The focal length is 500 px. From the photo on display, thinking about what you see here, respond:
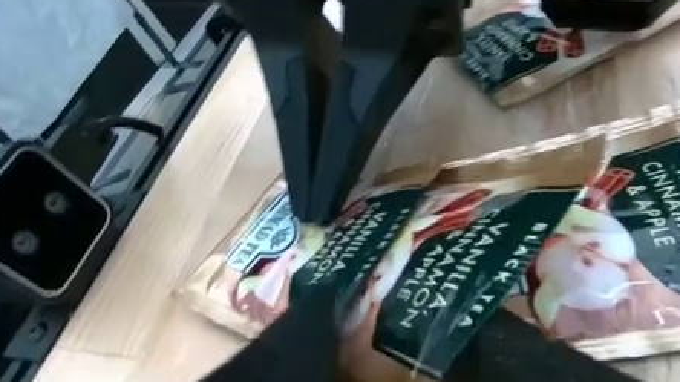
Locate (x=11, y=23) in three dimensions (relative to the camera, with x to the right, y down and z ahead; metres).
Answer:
(-1.188, -0.603, 1.800)

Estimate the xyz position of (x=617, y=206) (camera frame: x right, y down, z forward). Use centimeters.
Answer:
(5.6, 0.3, 10.1)

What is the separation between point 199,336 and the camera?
4.79 inches

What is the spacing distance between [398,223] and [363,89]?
0.119 ft

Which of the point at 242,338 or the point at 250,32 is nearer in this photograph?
the point at 242,338

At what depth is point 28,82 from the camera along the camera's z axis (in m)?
1.844

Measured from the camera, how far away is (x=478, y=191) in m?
0.115

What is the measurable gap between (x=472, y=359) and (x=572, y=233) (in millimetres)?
37

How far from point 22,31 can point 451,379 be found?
220.3cm

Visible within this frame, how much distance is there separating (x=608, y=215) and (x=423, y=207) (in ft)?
0.127

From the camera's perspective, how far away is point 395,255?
4.31 inches

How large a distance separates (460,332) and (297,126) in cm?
7.6

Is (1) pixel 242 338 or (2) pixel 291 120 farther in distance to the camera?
(2) pixel 291 120

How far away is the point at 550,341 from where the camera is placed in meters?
0.074

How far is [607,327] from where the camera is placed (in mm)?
87

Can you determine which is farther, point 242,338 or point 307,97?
point 307,97

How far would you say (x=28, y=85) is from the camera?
1.843 m

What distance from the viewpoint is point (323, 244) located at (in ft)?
0.404

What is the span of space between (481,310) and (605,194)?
1.59 inches

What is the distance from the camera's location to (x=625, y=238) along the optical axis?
95 mm

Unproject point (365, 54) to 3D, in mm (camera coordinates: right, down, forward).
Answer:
(7, -35, 130)
